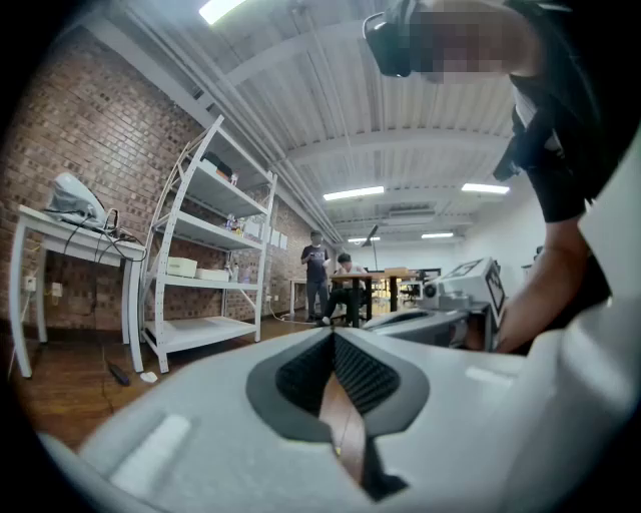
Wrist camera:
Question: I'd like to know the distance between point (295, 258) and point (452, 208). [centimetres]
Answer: 440.3 centimetres.

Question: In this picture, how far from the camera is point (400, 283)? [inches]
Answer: 160.2 inches.

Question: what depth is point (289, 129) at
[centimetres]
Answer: 192.9 centimetres.

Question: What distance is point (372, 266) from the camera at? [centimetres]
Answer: 474.6 centimetres.

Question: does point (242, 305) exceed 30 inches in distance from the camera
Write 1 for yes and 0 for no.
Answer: 1

